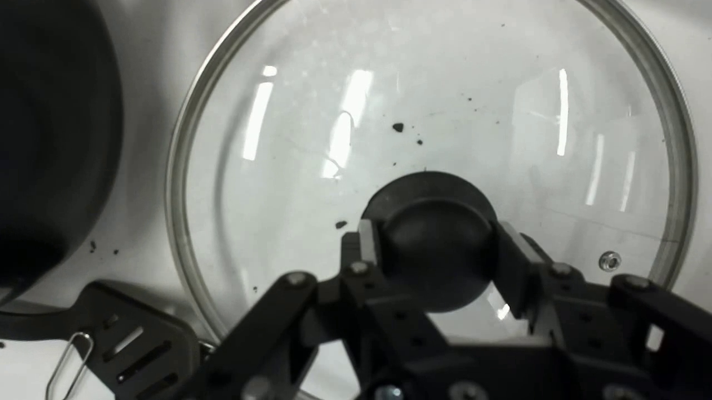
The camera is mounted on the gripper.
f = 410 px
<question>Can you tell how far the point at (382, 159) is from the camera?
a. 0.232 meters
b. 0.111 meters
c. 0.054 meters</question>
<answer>a.</answer>
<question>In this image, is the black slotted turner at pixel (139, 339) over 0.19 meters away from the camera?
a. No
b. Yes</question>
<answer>b.</answer>
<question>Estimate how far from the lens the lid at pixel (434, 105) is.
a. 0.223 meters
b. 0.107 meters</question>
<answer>a.</answer>
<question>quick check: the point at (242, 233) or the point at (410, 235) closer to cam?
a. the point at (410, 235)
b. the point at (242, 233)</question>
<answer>a.</answer>
